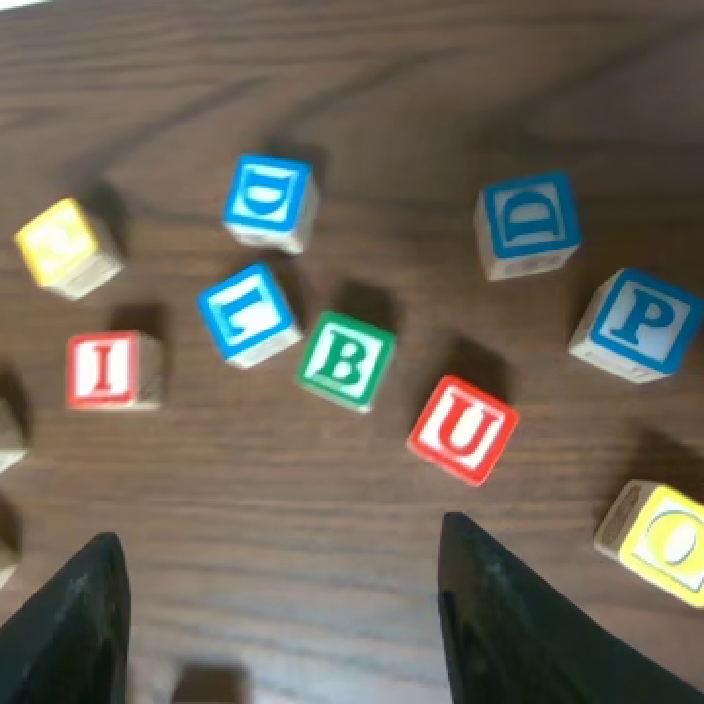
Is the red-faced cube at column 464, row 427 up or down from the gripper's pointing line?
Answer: down
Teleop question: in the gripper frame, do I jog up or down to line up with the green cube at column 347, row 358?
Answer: down
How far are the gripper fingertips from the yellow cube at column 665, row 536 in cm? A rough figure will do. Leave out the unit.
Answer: 18
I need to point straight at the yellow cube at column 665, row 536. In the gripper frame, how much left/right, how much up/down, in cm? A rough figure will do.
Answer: 13 right, 7 down
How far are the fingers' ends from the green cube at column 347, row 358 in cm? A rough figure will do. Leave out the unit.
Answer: 15
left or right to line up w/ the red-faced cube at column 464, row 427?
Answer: right
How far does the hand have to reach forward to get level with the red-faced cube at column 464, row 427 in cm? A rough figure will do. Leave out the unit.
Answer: 12
